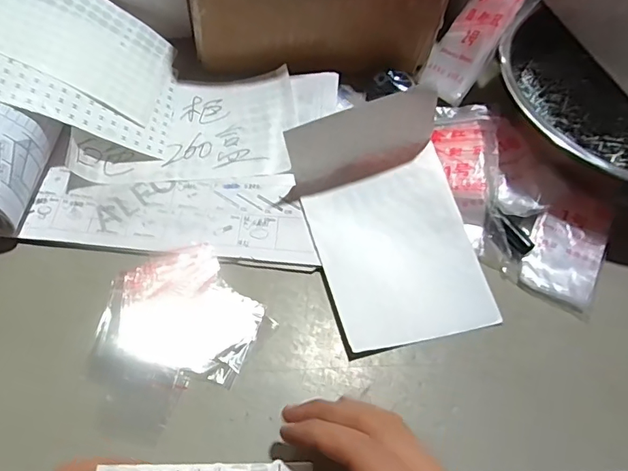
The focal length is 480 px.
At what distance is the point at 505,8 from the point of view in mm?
474

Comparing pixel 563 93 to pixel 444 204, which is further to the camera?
pixel 563 93

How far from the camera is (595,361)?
0.387m

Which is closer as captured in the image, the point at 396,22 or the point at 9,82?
the point at 9,82

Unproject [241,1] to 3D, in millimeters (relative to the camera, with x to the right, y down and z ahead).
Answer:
(-70, -219, 453)

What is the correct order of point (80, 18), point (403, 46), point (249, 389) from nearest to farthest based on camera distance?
point (249, 389) < point (80, 18) < point (403, 46)

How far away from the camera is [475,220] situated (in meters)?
0.424

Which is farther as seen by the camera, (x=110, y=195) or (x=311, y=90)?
(x=311, y=90)

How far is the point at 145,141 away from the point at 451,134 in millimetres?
283

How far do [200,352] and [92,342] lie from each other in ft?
0.270

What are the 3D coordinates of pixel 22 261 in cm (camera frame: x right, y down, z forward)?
(-24.1, 2.2, 37.0)

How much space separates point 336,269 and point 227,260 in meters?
0.090

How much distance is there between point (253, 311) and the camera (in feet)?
1.205

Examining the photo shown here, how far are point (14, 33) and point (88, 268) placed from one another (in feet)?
0.742

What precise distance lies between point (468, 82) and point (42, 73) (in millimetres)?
393

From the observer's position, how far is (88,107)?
0.417 m

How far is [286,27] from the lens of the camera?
1.570 feet

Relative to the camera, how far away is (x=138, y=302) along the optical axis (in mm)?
355

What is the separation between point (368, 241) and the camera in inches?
16.14

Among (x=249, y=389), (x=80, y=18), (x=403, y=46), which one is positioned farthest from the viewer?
(x=403, y=46)

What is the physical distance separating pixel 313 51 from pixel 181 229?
238 mm

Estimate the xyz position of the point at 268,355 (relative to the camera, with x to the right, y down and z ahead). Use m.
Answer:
(-0.035, 0.091, 0.354)

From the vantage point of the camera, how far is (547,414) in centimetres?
36.3
